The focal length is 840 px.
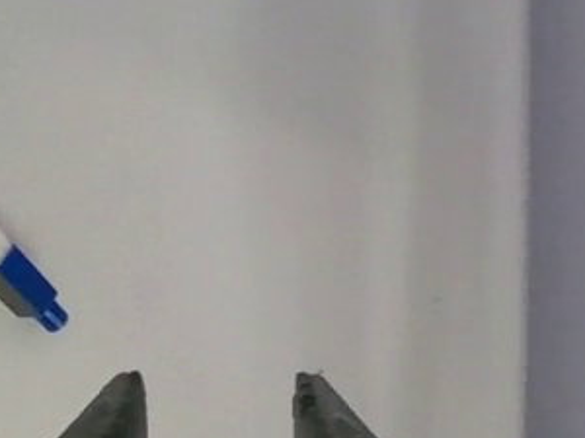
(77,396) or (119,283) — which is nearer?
(77,396)

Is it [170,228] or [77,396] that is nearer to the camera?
[77,396]

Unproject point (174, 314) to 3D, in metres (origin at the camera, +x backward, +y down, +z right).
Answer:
(-0.332, 0.039, -0.048)

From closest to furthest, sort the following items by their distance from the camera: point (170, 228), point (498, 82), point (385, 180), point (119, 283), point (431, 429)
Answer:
1. point (119, 283)
2. point (170, 228)
3. point (385, 180)
4. point (431, 429)
5. point (498, 82)

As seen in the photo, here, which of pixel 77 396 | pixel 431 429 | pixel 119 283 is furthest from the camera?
pixel 431 429

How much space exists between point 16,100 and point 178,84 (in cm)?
8.4

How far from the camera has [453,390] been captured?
557mm

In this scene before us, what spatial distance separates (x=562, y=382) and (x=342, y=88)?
1.237 feet

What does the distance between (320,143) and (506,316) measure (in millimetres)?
285

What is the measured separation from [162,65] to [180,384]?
0.419 feet

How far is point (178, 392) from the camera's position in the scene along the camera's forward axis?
33.0 cm

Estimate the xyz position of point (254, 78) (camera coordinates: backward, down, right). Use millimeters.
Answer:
(-386, -63, -18)

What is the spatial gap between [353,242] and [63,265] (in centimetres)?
20.5

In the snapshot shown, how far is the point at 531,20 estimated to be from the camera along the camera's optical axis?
2.485ft

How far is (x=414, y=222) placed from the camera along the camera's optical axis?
51.9 cm

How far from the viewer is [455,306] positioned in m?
0.57

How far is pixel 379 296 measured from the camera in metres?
0.48

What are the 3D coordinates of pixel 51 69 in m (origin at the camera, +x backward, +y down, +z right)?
(-0.287, -0.051, -0.083)

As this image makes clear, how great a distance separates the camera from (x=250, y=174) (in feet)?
1.25

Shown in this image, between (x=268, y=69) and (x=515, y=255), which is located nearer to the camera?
(x=268, y=69)

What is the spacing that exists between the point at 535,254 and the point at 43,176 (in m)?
0.53

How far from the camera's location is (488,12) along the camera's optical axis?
0.64 m

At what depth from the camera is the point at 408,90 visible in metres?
0.52
